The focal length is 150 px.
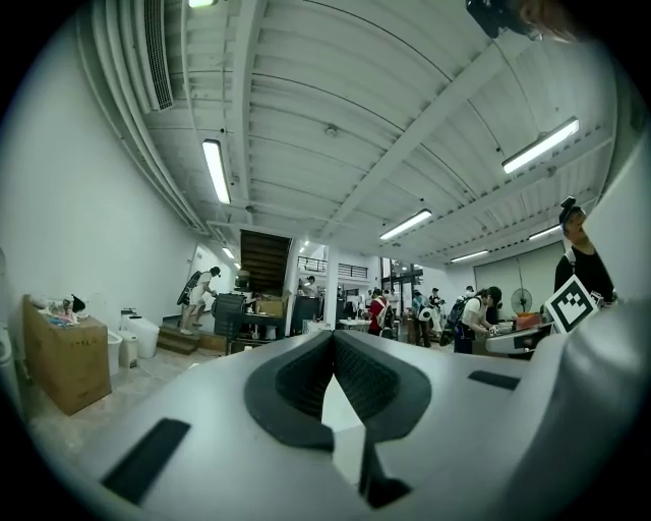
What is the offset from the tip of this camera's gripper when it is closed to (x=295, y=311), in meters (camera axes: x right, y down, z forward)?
(-0.710, 1.115, 3.023)

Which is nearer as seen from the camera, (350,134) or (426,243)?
(350,134)

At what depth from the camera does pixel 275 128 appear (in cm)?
129.2

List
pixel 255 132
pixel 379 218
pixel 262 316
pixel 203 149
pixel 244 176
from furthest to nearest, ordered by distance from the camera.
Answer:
pixel 379 218
pixel 262 316
pixel 244 176
pixel 255 132
pixel 203 149

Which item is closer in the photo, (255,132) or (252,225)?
(255,132)

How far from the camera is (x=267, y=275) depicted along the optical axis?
419.5 cm

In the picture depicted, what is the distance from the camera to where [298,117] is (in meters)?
1.185

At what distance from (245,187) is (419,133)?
2225mm

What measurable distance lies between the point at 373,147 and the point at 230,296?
3.373 meters

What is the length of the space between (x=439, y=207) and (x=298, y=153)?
241.0cm

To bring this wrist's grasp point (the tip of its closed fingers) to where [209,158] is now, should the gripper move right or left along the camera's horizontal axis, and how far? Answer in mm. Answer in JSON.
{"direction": "left", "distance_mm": 1275}

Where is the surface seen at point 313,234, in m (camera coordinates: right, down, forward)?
(-0.338, -0.530, 3.524)

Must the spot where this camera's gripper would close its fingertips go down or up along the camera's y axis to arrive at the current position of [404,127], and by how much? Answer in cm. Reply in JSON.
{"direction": "up", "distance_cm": 136.3}

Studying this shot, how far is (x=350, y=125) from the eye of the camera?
4.123 feet

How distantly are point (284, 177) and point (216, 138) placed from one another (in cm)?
102.7

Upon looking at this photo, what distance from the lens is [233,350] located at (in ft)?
7.410

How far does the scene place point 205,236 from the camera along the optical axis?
3.676 meters

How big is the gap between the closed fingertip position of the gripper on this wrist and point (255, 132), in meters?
2.024

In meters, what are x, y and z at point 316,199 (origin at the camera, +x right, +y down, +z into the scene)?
(-0.195, -0.975, 2.506)

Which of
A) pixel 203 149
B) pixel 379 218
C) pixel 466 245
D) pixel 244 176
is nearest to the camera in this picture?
pixel 203 149

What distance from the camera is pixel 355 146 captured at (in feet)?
4.875

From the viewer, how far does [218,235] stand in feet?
10.763

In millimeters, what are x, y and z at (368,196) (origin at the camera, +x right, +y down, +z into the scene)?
(641, -963, 2306)

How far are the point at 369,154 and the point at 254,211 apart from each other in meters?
1.847

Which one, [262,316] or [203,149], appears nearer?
[203,149]

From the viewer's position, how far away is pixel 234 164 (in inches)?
66.94

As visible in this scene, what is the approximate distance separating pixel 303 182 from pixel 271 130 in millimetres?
881
